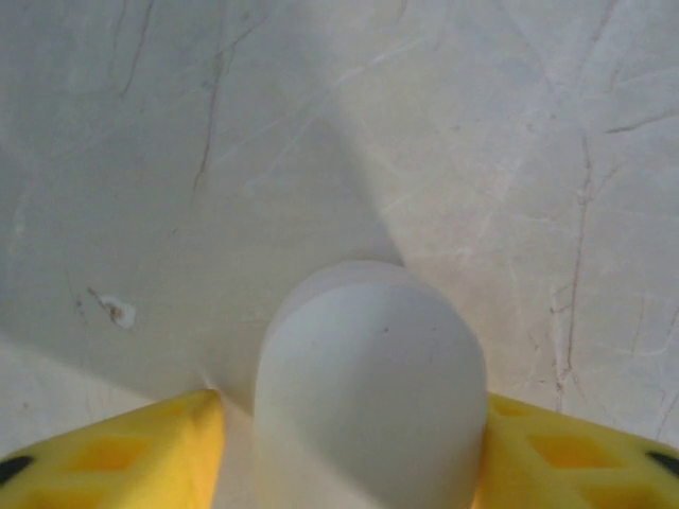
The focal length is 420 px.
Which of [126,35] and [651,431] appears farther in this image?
[651,431]

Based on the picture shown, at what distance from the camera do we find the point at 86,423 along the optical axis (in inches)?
3.73

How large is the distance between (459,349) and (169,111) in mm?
70

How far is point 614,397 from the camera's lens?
0.326 ft

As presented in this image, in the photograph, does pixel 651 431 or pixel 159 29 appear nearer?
pixel 159 29

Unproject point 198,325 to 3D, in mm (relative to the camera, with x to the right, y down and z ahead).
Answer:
(-29, 15, 91)

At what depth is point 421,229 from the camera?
88 mm

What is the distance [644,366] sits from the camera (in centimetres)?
9.8

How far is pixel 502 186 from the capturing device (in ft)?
0.286

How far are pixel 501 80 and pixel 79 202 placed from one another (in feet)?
0.291

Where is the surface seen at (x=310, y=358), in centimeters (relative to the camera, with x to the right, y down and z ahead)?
(-0.4, 1.6, 6.6)

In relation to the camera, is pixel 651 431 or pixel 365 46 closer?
pixel 365 46

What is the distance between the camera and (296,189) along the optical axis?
0.085 m

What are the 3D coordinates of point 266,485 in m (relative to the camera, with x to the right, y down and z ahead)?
(-0.011, 0.039, 0.070)

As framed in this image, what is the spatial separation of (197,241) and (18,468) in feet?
0.153

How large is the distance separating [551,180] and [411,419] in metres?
0.058

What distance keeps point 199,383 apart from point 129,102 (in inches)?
2.40

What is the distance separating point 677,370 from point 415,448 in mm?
75

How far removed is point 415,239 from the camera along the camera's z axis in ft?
0.291

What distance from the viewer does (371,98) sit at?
8.2 centimetres

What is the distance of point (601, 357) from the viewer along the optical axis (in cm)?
9.7
